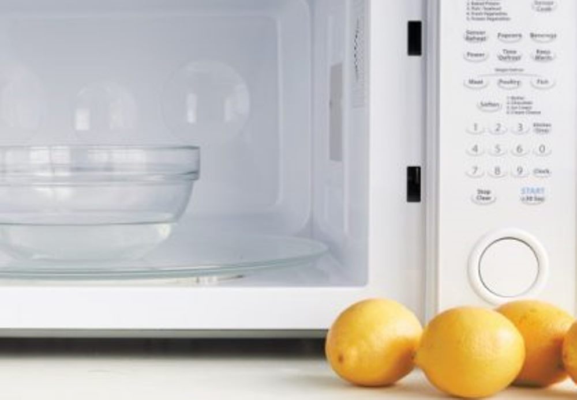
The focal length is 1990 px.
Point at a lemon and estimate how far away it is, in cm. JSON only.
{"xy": [373, 342], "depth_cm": 144.5}
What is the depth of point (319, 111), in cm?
184.8
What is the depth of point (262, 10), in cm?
189.1
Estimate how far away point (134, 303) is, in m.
1.539
